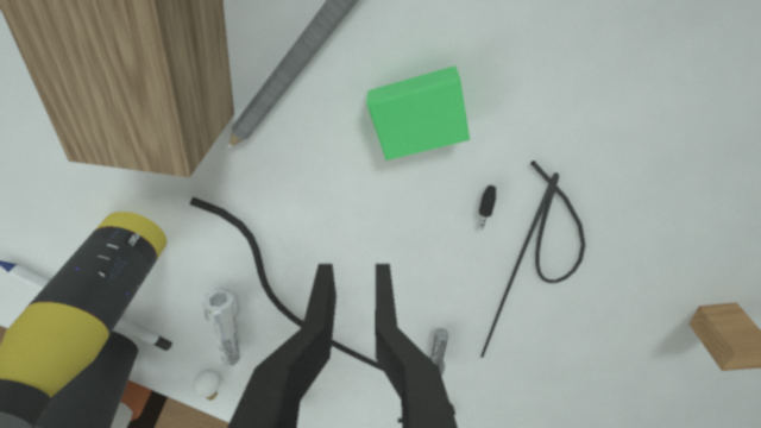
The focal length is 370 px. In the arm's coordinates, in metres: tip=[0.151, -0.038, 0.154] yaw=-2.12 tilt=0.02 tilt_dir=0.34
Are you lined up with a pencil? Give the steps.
Pencil: at (290, 67)
Spot straight below the gripper: (366, 154)
Gap right in the image ≈ -0.035 m
Gap up in the image ≈ 0.055 m
Image right, in the arm's axes = (cos(yaw), sin(yaw)) = (cos(-2.12), sin(-2.12)) = (-0.522, -0.853)
Image up, in the arm's axes = (-sin(yaw), cos(yaw)) = (0.853, -0.522)
Move = gap right × image right + gap up × image up = -0.035 × (-0.522, -0.853) + 0.055 × (0.853, -0.522) = (0.065, 0.001) m
New position = tip + move = (0.151, -0.038) + (0.065, 0.001) = (0.216, -0.037) m
Distance to move = √(0.065² + 0.001²) = 0.065 m
Lined up (within 0.02 m)? 0.065 ≥ 0.02, so no
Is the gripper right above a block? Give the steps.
Block: at (419, 113)
Spot straight below the gripper: (366, 154)
Gap right in the image ≈ 0.028 m
Gap up in the image ≈ 0.036 m
Image right, in the arm's axes = (cos(yaw), sin(yaw)) = (cos(-2.12), sin(-2.12)) = (-0.522, -0.853)
Image up, in the arm's axes = (-sin(yaw), cos(yaw)) = (0.853, -0.522)
Move = gap right × image right + gap up × image up = 0.028 × (-0.522, -0.853) + 0.036 × (0.853, -0.522) = (0.016, -0.043) m
New position = tip + move = (0.151, -0.038) + (0.016, -0.043) = (0.167, -0.081) m
Distance to move = √(0.016² + (-0.043)²) = 0.046 m
Lined up (within 0.02 m)? 0.046 ≥ 0.02, so no
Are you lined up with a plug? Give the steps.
Plug: at (486, 205)
Spot straight below the gripper: (366, 154)
Gap right in the image ≈ 0.076 m
Gap up in the image ≈ -0.030 m
Image right, in the arm's axes = (cos(yaw), sin(yaw)) = (cos(-2.12), sin(-2.12)) = (-0.522, -0.853)
Image up, in the arm's axes = (-sin(yaw), cos(yaw)) = (0.853, -0.522)
Move = gap right × image right + gap up × image up = 0.076 × (-0.522, -0.853) + (-0.030) × (0.853, -0.522) = (-0.065, -0.049) m
New position = tip + move = (0.151, -0.038) + (-0.065, -0.049) = (0.086, -0.087) m
Distance to move = √((-0.065)² + (-0.049)²) = 0.081 m
Lined up (within 0.02 m)? 0.081 ≥ 0.02, so no
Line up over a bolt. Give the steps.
Bolt: at (221, 315)
Spot straight below the gripper: (366, 154)
Gap right in the image ≈ -0.114 m
Gap up in the image ≈ -0.131 m
Image right, in the arm's axes = (cos(yaw), sin(yaw)) = (cos(-2.12), sin(-2.12)) = (-0.522, -0.853)
Image up, in the arm's axes = (-sin(yaw), cos(yaw)) = (0.853, -0.522)
Move = gap right × image right + gap up × image up = -0.114 × (-0.522, -0.853) + (-0.131) × (0.853, -0.522) = (-0.052, 0.166) m
New position = tip + move = (0.151, -0.038) + (-0.052, 0.166) = (0.099, 0.128) m
Distance to move = √((-0.052)² + 0.166²) = 0.174 m
Lined up before moving (within 0.02 m)? 0.174 ≥ 0.02, so no
